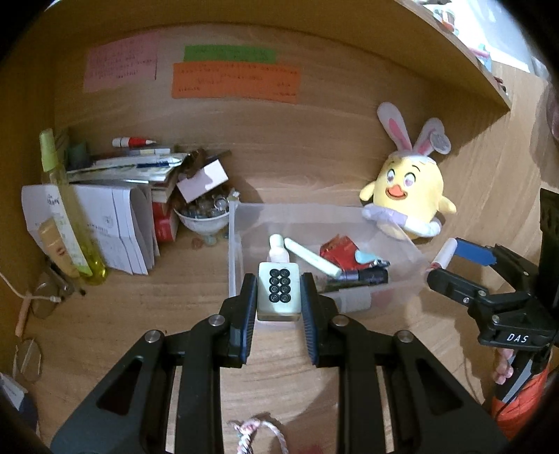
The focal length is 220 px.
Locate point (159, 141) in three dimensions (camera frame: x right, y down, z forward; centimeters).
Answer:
(-20.0, -14.2, 30.0)

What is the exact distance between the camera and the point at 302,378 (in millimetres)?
182

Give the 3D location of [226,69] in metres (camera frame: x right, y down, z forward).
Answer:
(-0.081, -0.243, 0.262)

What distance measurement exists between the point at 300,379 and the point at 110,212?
0.279m

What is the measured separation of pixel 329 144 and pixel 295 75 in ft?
0.488

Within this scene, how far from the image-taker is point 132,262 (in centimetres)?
23.8

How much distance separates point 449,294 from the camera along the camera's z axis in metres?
0.115

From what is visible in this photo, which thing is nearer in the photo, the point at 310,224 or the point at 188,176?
the point at 188,176

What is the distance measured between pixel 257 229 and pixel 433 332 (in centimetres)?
31.6

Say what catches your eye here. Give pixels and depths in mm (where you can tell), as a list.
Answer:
- yellow-green spray bottle [66,206]
- small white bottle [277,246]: 312 mm
- white bowl [202,222]: 296 mm
- clear plastic box [244,213]
- mahjong tile [278,292]: 109 mm

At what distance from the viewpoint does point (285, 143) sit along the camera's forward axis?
1.194ft

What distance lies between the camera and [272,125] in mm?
339

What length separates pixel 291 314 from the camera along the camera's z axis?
0.336ft

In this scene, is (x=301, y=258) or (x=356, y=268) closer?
(x=356, y=268)

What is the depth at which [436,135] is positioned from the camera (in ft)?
1.074

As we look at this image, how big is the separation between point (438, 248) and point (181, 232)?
523 millimetres

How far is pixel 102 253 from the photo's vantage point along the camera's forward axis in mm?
226

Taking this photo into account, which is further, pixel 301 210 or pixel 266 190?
pixel 266 190
